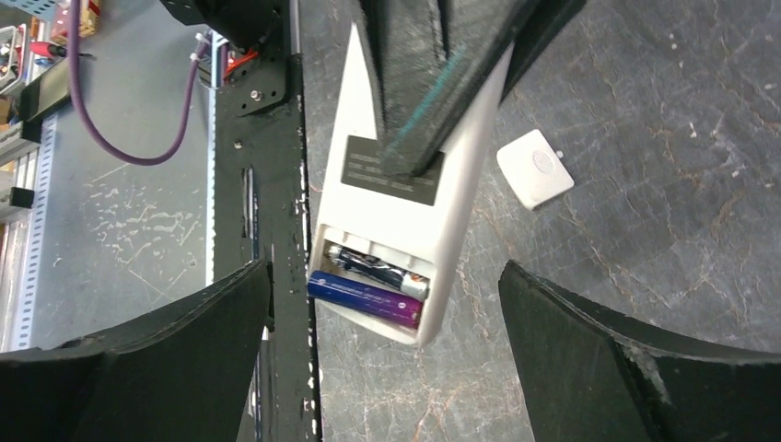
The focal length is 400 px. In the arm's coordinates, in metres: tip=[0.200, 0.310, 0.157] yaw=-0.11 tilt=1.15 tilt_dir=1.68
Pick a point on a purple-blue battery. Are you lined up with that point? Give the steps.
Purple-blue battery: pixel (375, 301)
Going straight down, the gripper lands at: (384, 267)
Offset right in the image ~ 0.001 m
Offset up in the image ~ -0.012 m
Image right, in the arm's axes = (cos(yaw), sin(yaw)) = (cos(-0.11), sin(-0.11)) = (0.994, -0.110)
Image up, in the arm's axes = (-sin(yaw), cos(yaw)) = (0.110, 0.994)
Move = offset right * image right + offset up * image up = 0.001 * (0.994, -0.110) + (-0.012) * (0.110, 0.994) = (0.000, -0.012) m
New position = tip + move = (0.200, 0.310) + (0.000, -0.012) = (0.200, 0.298) m
Distance to move = sqrt(0.000**2 + (-0.012)**2) = 0.012 m
Lined up (within 0.02 m)? 0.012 < 0.02, so yes
